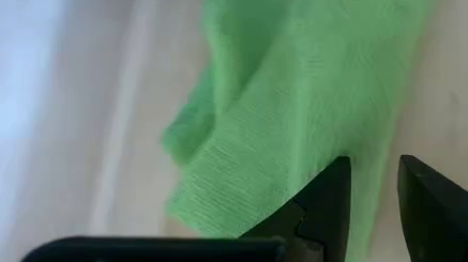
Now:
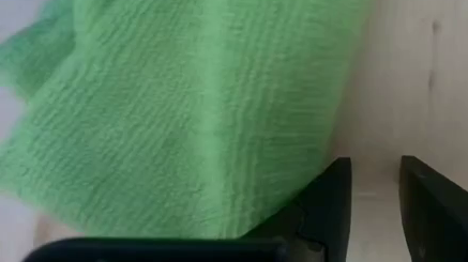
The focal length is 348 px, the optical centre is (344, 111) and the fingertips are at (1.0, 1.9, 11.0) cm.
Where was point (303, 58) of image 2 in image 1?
[358, 124]
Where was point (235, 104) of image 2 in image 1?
[311, 158]
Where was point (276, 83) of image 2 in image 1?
[340, 143]
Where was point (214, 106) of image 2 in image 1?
[299, 160]
